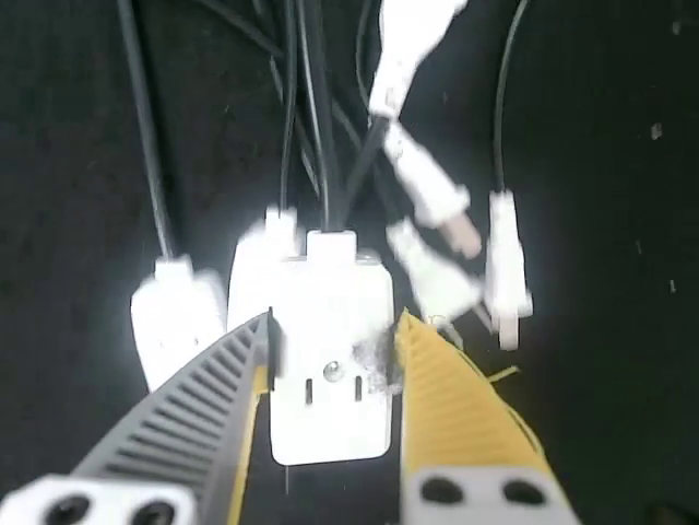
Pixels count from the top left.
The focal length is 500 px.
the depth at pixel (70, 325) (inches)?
7.0

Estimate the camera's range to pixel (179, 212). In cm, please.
16.1

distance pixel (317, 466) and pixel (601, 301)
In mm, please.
133

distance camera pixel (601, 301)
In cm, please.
18.3

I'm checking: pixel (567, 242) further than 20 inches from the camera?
Nope.

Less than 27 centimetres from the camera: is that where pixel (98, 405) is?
Yep.

